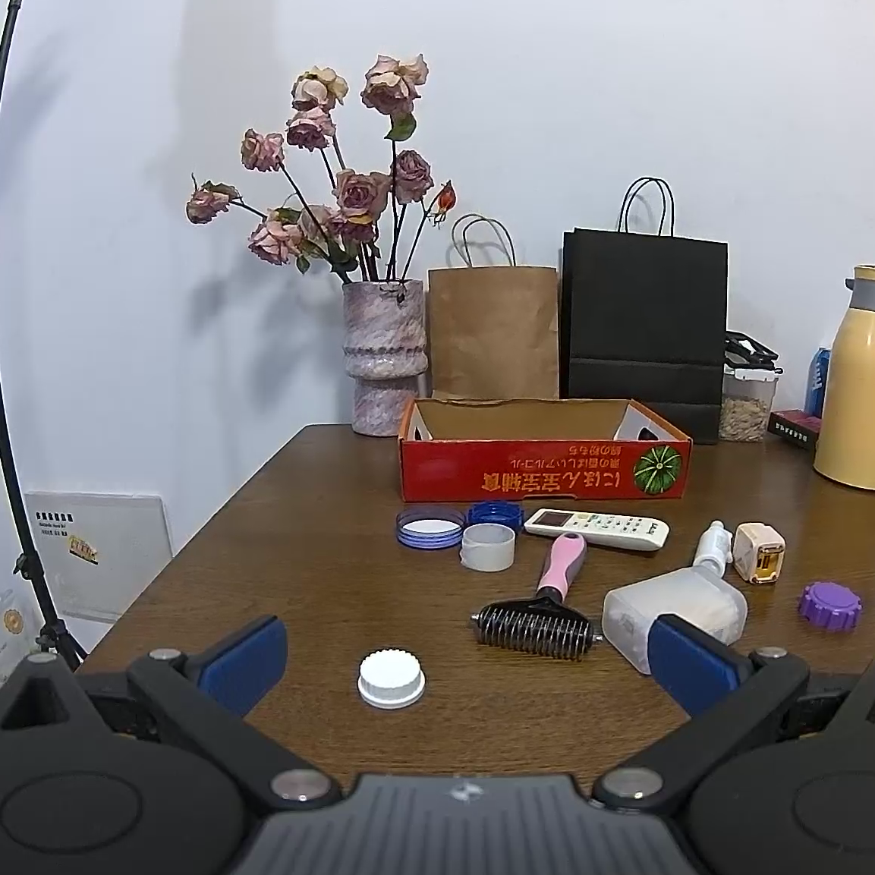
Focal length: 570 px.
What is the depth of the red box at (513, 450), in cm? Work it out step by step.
Real size ≈ 32.2 cm
Edges: (399, 450), (690, 450)
Size in the image = 690 - 399 = 291 px
Distance = focal length * real size / size in the image = 570 * 32.2 / 291 = 63.1 cm
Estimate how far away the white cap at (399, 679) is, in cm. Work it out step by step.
Real size ≈ 3.9 cm
Edges: (358, 679), (424, 679)
Size in the image = 424 - 358 = 66 px
Distance = focal length * real size / size in the image = 570 * 3.9 / 66 = 33.7 cm
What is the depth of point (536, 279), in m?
0.833
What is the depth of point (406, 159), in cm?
65.3
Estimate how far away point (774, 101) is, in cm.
74.8
